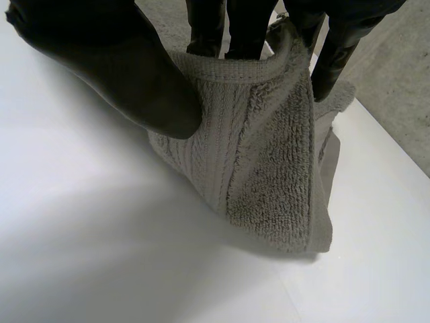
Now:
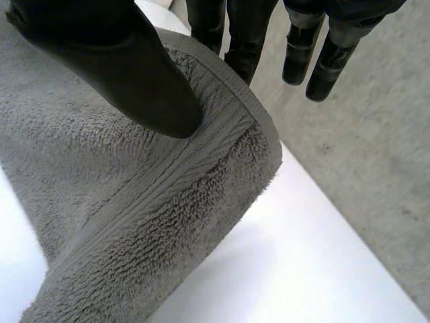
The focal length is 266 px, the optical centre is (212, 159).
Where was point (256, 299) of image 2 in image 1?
[384, 269]
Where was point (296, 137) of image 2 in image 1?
[389, 107]
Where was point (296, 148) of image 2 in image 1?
[388, 119]
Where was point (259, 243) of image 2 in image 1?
[374, 212]
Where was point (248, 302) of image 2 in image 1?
[377, 271]
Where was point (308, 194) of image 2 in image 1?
[407, 168]
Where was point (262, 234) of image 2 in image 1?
[375, 203]
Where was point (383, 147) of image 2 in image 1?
out of view
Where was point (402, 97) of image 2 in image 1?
out of view
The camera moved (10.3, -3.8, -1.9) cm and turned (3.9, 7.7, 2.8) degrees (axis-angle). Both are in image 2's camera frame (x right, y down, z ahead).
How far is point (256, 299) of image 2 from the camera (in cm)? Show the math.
Match in image 1: (384, 269)
Lens distortion: small
With the camera's turn undone = (384, 269) rotated by (-3.9, -7.7, -2.8) degrees = (346, 274)
Parallax in x = 346 − 256 = 90 px
Pixels from centre = 346 − 212 = 134 px
Depth = (focal length × move right − pixels from centre × move ahead) ÷ parallax = (266 × 10.3 − 134 × (-1.9)) ÷ 90 = (2739.8 − (-254.6)) ÷ 90 = 2994.4 ÷ 90 = 33.3 cm
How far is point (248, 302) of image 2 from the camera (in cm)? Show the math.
Match in image 1: (377, 271)
Lens distortion: small
With the camera's turn undone = (377, 271) rotated by (-3.9, -7.7, -2.8) degrees = (340, 277)
Parallax in x = 340 − 248 = 92 px
Pixels from centre = 340 − 212 = 128 px
Depth = (focal length × move right − pixels from centre × move ahead) ÷ parallax = (266 × 10.3 − 128 × (-1.9)) ÷ 92 = (2739.8 − (-243.2)) ÷ 92 = 2983 ÷ 92 = 32.4 cm
